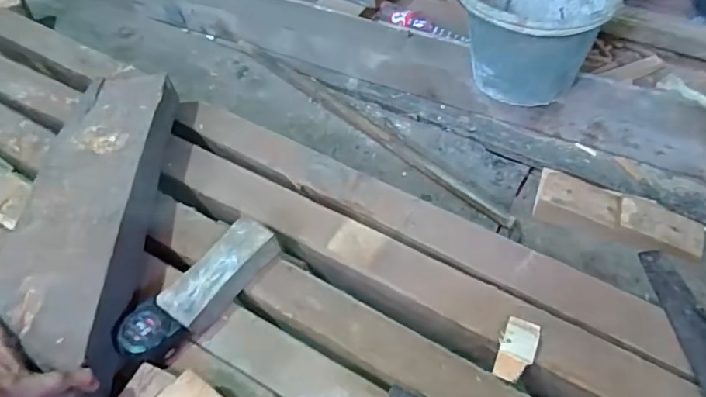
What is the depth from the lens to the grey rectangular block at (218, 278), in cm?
69.4
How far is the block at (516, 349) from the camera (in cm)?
64.7
